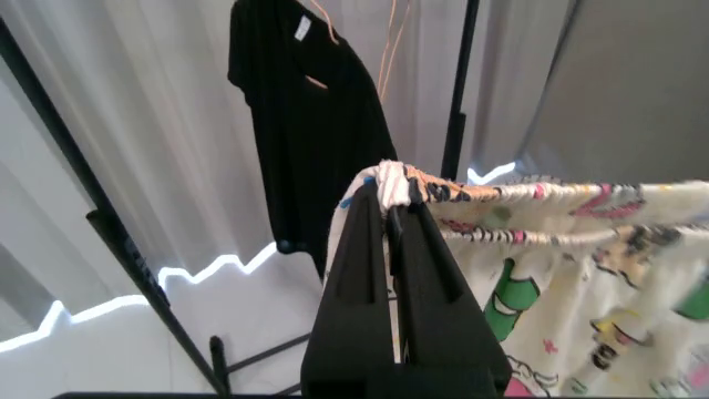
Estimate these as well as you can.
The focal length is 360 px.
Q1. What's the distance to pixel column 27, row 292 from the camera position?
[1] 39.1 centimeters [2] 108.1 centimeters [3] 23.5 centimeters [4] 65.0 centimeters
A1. [2] 108.1 centimeters

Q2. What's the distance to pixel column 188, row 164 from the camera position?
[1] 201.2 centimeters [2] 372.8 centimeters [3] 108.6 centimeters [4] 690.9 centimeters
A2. [3] 108.6 centimeters

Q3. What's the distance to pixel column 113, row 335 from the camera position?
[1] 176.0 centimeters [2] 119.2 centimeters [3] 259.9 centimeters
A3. [2] 119.2 centimeters

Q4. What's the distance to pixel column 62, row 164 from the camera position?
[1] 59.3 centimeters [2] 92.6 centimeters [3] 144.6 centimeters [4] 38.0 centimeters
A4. [2] 92.6 centimeters

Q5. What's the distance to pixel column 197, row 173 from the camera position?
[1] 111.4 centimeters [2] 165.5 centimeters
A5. [1] 111.4 centimeters

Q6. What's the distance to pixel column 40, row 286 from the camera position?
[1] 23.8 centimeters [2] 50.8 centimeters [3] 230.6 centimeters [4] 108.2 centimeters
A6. [4] 108.2 centimeters

